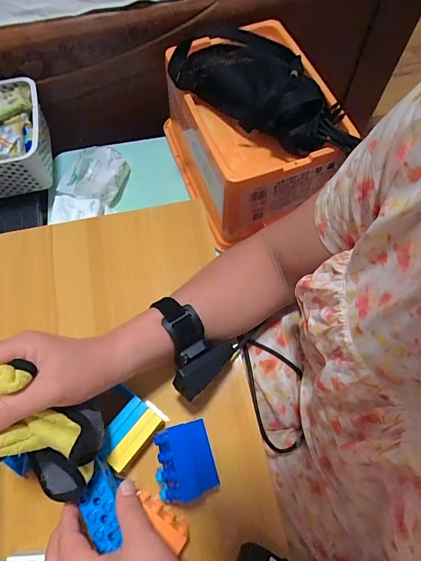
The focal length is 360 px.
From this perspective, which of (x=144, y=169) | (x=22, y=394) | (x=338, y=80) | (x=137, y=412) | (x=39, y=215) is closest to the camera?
(x=22, y=394)

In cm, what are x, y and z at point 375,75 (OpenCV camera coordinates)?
(46.4, -57.5, 101.3)

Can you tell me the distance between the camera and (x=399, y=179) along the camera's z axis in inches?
10.02

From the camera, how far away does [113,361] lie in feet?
1.04

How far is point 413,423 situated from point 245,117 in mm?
518

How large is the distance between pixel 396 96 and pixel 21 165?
5.014ft

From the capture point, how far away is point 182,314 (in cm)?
36.2

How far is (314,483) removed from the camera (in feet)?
1.33

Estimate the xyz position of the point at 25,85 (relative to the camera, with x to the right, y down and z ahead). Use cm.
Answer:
(-37.0, -39.0, 72.1)

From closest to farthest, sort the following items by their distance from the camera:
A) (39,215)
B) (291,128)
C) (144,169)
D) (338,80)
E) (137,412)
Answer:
(137,412) → (291,128) → (39,215) → (144,169) → (338,80)

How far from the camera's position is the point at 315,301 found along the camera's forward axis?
1.169 feet

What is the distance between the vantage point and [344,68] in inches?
36.97

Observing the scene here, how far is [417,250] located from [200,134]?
17.98 inches

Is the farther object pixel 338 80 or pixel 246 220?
pixel 338 80

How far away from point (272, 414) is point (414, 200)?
313 mm

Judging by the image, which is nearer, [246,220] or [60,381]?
[60,381]

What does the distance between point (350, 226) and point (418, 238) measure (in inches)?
2.68

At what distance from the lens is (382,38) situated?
0.93m

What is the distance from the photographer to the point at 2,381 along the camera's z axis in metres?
0.26

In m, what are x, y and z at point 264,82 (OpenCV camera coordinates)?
(0.084, -0.307, 0.558)

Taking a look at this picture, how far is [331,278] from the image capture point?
0.34m

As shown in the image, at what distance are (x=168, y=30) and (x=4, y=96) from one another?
0.36 metres

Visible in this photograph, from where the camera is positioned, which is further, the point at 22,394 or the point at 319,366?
the point at 319,366
